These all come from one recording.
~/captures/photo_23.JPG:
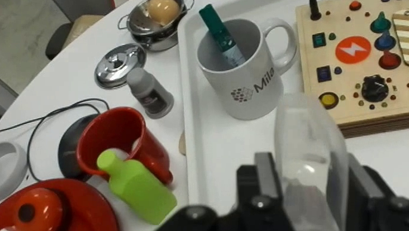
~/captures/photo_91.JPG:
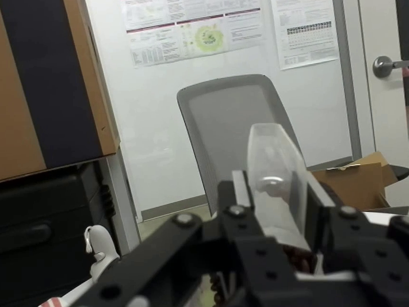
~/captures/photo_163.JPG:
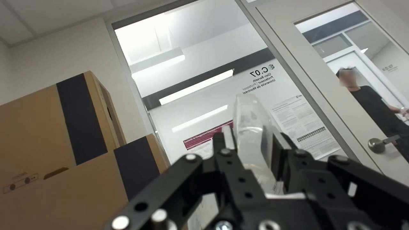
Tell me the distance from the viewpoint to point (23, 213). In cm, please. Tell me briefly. About 82.2 cm from the camera.
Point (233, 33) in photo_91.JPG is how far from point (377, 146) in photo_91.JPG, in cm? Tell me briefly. About 143.1 cm apart.
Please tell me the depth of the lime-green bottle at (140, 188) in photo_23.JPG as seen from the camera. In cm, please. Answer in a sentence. The camera is 47.3 cm from the lime-green bottle at (140, 188) in photo_23.JPG.
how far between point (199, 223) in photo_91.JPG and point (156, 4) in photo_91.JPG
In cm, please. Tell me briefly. Roughly 254.1 cm.
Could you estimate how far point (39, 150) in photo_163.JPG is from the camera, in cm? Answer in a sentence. It's about 98.9 cm away.
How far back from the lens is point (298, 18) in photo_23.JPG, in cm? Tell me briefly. About 58.0 cm.
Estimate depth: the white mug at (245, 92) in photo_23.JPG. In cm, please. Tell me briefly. Estimated at 50.2 cm.
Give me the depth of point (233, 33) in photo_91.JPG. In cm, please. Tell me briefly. Somewhere near 251.0 cm.
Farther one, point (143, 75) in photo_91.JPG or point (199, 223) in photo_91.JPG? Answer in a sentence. The farther one is point (143, 75) in photo_91.JPG.
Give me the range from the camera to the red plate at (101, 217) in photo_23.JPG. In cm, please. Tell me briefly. Roughly 54.0 cm from the viewpoint.
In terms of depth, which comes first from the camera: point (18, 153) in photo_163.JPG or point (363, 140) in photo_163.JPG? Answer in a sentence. Point (18, 153) in photo_163.JPG is nearer.
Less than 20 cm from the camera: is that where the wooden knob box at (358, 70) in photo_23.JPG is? No.
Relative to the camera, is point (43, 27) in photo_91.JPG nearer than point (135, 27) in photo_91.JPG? Yes.
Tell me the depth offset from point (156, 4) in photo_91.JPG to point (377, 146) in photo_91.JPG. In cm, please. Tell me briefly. Something like -95.5 cm.
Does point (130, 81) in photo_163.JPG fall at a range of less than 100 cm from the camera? No.
